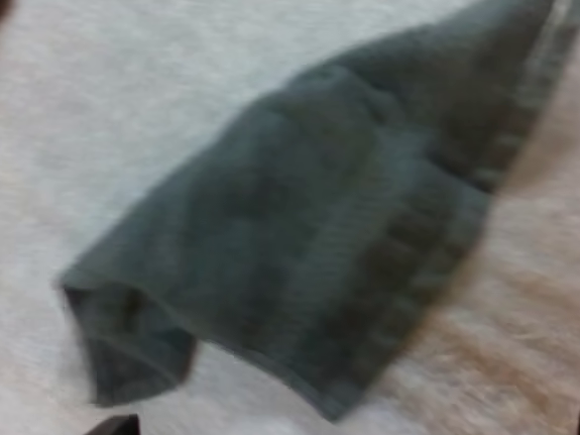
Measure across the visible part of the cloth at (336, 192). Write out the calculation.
Real size ≈ 14.5 cm
Endpoints: (254, 104), (434, 297)
Size in pixels = √((434 − 254)² + (297 − 104)²) = 264 px
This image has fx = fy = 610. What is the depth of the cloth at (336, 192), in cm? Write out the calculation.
Distance = focal length × real size ÷ size in pixels = 610 × 14.5 ÷ 264 = 33.5 cm
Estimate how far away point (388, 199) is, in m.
0.33
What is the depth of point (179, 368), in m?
0.34
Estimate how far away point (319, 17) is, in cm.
34.9
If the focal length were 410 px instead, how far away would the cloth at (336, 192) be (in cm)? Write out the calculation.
Distance = focal length × real size ÷ size in pixels = 410 × 14.5 ÷ 264 = 22.5 cm
